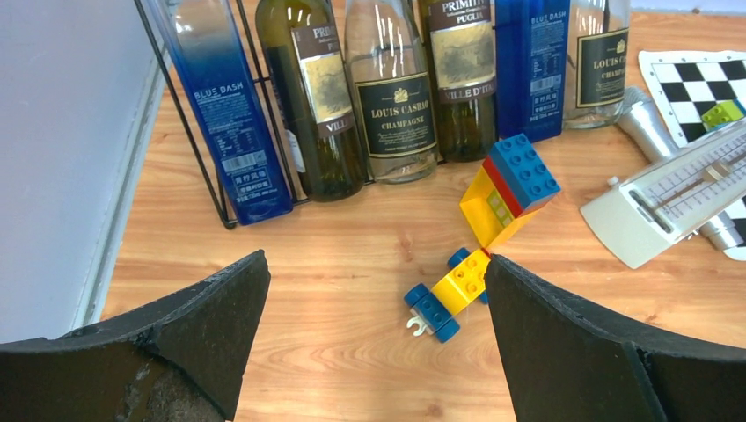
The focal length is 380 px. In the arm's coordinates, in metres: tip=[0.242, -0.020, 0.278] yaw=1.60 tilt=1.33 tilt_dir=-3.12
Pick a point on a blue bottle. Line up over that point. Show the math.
Blue bottle: pixel (198, 25)
Going straight down, the gripper lands at: (368, 341)
Offset right in the image ≈ -0.150 m
Offset up in the image ≈ 0.230 m
Image right, in the arm's axes = (cos(yaw), sin(yaw)) = (cos(1.60), sin(1.60)) = (-0.029, 1.000)
Image up, in the arm's axes = (-sin(yaw), cos(yaw)) = (-1.000, -0.029)
Move = offset right × image right + offset up × image up = -0.150 × (-0.029, 1.000) + 0.230 × (-1.000, -0.029) = (-0.226, -0.157) m
Goal = tip + move = (0.242, -0.020) + (-0.226, -0.157) = (0.016, -0.177) m
Distance to move = √((-0.226)² + (-0.157)²) = 0.275 m
Already lined up (within 0.02 m)? 0.275 ≥ 0.02, so no
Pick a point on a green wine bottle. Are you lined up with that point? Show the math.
Green wine bottle: pixel (296, 26)
Going straight down, the gripper lands at: (368, 341)
Offset right in the image ≈ -0.072 m
Offset up in the image ≈ 0.250 m
Image right, in the arm's axes = (cos(yaw), sin(yaw)) = (cos(1.60), sin(1.60)) = (-0.029, 1.000)
Image up, in the arm's axes = (-sin(yaw), cos(yaw)) = (-1.000, -0.029)
Move = offset right × image right + offset up × image up = -0.072 × (-0.029, 1.000) + 0.250 × (-1.000, -0.029) = (-0.248, -0.079) m
Goal = tip + move = (0.242, -0.020) + (-0.248, -0.079) = (-0.006, -0.099) m
Distance to move = √((-0.248)² + (-0.079)²) = 0.260 m
Lined up (within 0.02 m)? 0.260 ≥ 0.02, so no
